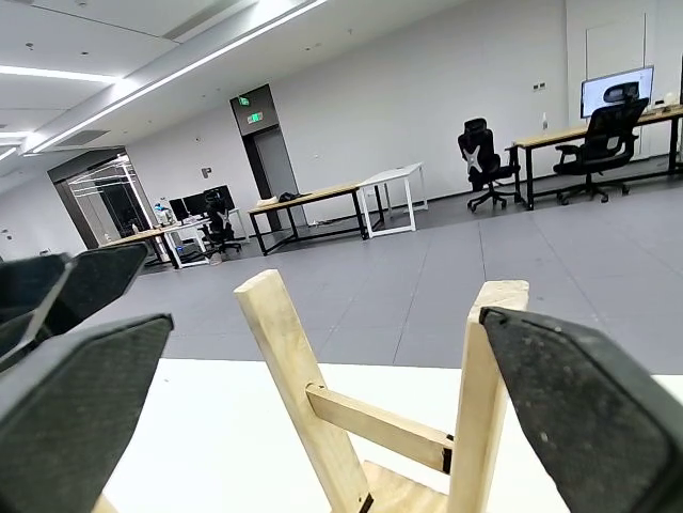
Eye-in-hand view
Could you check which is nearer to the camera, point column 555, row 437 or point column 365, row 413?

Point column 555, row 437

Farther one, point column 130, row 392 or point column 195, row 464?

Point column 195, row 464

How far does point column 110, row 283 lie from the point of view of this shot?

17.4 cm

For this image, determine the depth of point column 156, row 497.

37.1 cm

